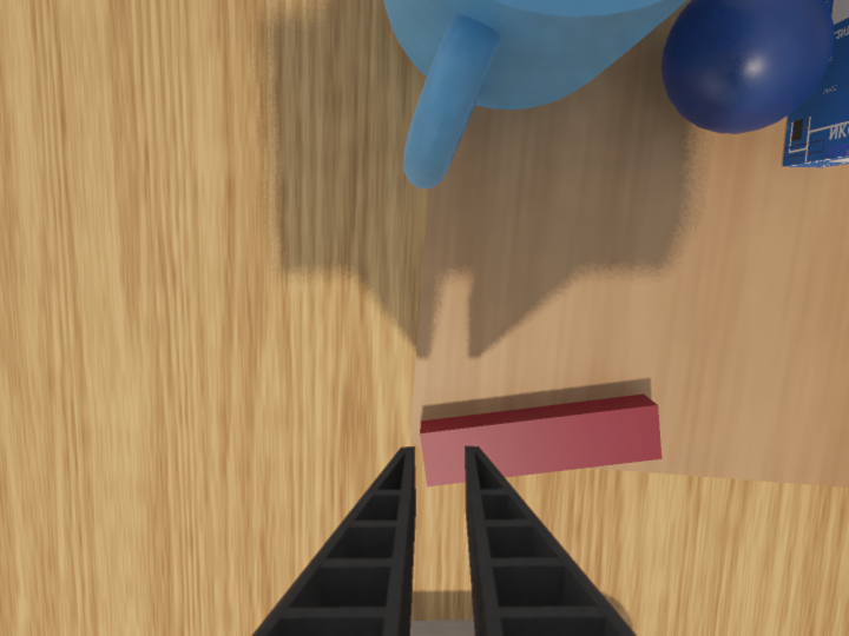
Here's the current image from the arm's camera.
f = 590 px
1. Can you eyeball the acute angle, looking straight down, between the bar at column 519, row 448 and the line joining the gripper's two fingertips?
6 deg
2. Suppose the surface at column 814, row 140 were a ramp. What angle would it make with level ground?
90 deg
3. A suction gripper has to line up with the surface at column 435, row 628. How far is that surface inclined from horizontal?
90 deg
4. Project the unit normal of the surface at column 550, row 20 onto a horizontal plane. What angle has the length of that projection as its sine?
89 deg
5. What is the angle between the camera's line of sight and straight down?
9 deg
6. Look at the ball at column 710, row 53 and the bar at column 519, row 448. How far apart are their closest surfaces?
8 centimetres
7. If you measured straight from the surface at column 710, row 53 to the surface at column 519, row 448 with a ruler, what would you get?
12 centimetres
